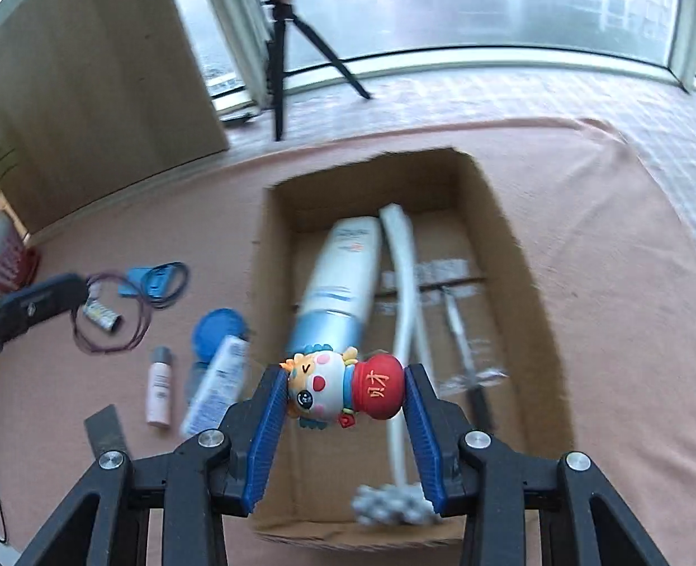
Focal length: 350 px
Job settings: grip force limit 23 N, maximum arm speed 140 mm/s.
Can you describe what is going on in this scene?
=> A gripper with blue pads is holding a small colourful figurine above an open cardboard box containing a white tube, a long white brush-like tool and a thin tool with a dark handle. The box sits on a pinkish-beige cloth, with small items such as cables and a little bottle to its left. A window and the legs of a black tripod are in the background.
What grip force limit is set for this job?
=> The grip force limit is 23 N.
When you look at this picture and think about how far things are from the camera, which would you say is nearer, the small doll at (342, 387) or the open box at (510, 255)?
=> small doll
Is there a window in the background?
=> Yes, there is a window at the back of the scene.
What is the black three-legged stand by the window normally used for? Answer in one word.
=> Support
